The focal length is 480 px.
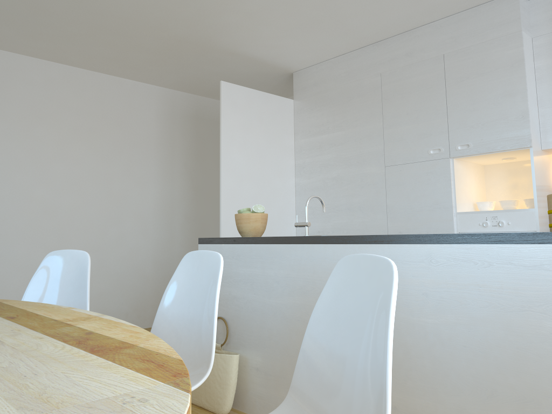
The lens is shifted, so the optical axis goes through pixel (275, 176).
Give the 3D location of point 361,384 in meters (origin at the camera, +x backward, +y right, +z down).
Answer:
(-1.07, 0.19, 0.46)

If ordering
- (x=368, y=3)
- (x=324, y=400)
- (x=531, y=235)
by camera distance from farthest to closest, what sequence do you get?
1. (x=368, y=3)
2. (x=531, y=235)
3. (x=324, y=400)

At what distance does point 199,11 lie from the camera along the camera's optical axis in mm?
3722

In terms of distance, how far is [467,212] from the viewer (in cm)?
364

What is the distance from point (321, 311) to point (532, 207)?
2.89 meters

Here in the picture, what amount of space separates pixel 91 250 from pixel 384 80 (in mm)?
3293

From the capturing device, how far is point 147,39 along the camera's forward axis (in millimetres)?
4230

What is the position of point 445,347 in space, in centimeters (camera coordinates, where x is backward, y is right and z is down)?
(-181, 64, 65)

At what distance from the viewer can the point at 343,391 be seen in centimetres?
113

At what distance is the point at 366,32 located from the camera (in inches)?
163

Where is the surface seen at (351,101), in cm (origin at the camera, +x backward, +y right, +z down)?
(-452, 71, -72)

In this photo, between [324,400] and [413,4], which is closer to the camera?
[324,400]

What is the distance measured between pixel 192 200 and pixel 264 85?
63.1 inches

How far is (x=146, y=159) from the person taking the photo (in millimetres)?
5323

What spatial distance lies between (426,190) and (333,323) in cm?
287

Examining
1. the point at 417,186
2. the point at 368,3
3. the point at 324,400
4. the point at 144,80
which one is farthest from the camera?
the point at 144,80

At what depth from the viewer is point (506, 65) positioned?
3497 mm

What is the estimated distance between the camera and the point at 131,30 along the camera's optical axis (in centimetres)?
404

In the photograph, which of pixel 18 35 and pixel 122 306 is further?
pixel 122 306

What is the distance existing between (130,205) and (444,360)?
4014mm

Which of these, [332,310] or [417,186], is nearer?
[332,310]

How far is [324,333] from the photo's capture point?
4.09 ft

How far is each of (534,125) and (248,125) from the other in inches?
95.8
